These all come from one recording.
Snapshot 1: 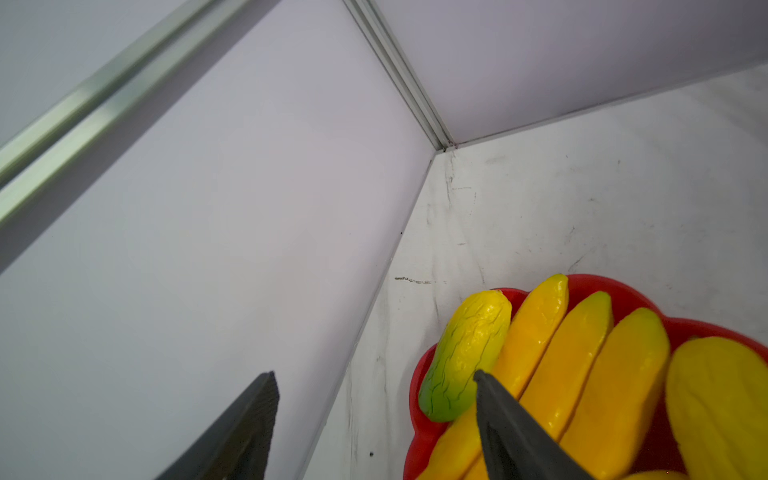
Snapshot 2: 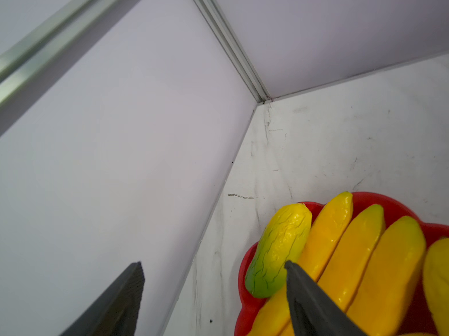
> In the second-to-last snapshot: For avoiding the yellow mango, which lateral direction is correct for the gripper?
left
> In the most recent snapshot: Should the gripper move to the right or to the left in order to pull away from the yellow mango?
left
